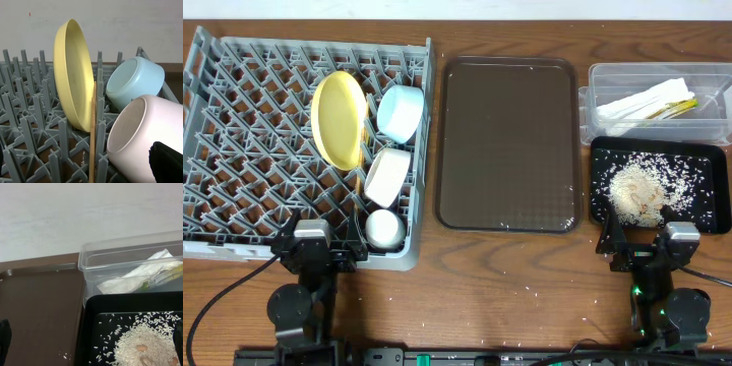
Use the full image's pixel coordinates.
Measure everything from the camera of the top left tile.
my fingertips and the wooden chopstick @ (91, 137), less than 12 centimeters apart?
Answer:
No
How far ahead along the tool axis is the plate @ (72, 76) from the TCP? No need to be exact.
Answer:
9 inches
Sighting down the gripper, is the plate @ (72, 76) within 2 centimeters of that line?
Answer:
No
